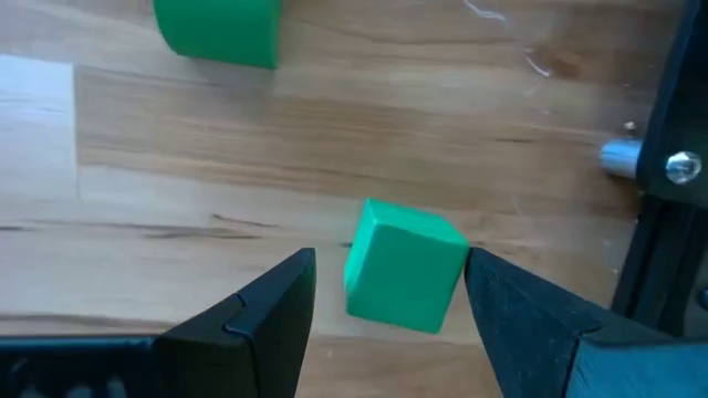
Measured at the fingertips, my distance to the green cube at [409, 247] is 0.011 m.
